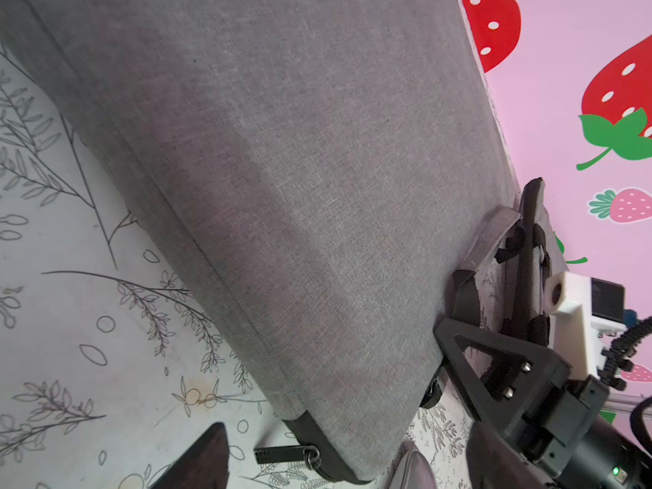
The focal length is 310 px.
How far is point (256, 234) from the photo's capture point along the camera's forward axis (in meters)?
0.134

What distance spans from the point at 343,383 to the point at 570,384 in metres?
0.159

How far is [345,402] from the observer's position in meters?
0.154

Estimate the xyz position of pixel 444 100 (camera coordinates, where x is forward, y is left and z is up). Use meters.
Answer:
(0.260, -0.102, 0.114)

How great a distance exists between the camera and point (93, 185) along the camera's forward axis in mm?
135

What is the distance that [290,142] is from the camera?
0.478 feet

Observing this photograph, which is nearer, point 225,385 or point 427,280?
point 225,385

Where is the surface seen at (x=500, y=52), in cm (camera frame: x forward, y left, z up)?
(48.0, -27.8, 28.6)

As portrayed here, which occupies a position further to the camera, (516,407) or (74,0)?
(516,407)

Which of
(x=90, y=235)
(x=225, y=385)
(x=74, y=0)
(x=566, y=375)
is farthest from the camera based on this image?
(x=566, y=375)

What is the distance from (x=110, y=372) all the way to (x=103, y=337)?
0.044 ft

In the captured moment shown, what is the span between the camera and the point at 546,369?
18.3cm

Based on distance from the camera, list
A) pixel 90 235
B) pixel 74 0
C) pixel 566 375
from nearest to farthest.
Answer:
pixel 74 0 < pixel 90 235 < pixel 566 375

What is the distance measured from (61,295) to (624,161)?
699 millimetres

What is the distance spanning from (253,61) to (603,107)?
570 millimetres

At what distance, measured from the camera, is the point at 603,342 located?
0.213 metres

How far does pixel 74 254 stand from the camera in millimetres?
128

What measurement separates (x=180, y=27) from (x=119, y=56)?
0.079 ft

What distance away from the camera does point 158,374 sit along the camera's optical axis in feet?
0.459

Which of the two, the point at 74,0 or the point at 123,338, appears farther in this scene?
the point at 123,338

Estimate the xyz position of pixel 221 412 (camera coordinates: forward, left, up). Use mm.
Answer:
(154, 50, -77)

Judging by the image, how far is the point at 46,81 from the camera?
0.371ft

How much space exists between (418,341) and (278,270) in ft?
0.369
